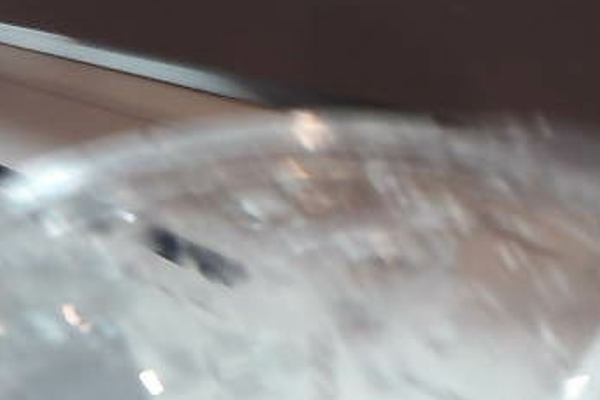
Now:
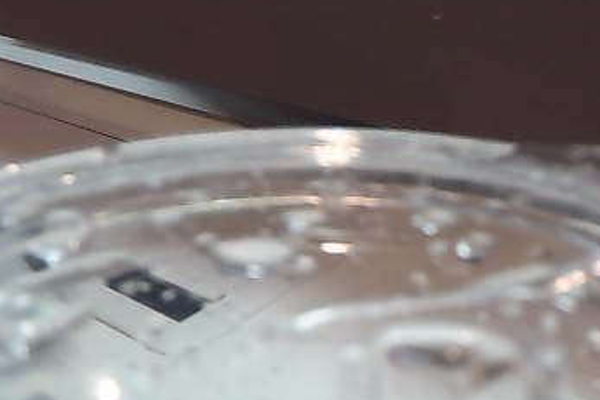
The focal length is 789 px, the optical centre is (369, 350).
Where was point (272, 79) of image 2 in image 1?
[307, 69]
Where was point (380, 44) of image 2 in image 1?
[405, 35]
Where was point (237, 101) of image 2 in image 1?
[276, 90]
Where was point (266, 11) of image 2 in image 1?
[302, 7]
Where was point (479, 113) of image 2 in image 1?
[497, 96]
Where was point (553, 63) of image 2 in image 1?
[563, 49]
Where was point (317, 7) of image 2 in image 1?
[348, 2]
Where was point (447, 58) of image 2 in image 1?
[467, 46]
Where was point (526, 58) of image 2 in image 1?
[538, 44]
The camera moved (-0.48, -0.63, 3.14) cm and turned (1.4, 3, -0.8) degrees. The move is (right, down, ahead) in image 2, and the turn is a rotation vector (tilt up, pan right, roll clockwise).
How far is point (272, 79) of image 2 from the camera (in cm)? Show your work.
Match in image 1: (307, 69)
Lens distortion: small
With the camera's turn undone = (307, 69) rotated by (-1.4, -3, 0.8) degrees = (270, 88)
Parallax in y = 88 − 79 = 9 px, too small to triangulate
Depth by eye ≈ 36.5 cm
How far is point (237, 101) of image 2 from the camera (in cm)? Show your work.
Match in image 1: (276, 90)
Lens distortion: small
With the camera's turn undone = (276, 90) rotated by (-1.4, -3, 0.8) degrees = (238, 108)
Parallax in y = 108 − 101 = 7 px, too small to triangulate
Depth by eye ≈ 41.1 cm
